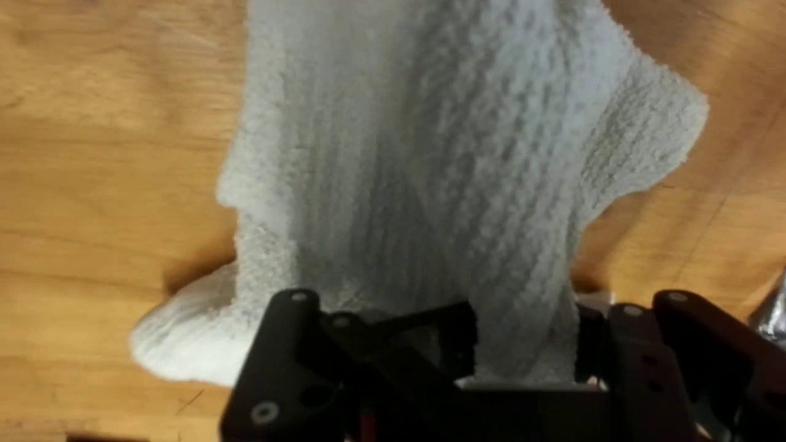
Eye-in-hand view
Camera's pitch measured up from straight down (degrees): 33°
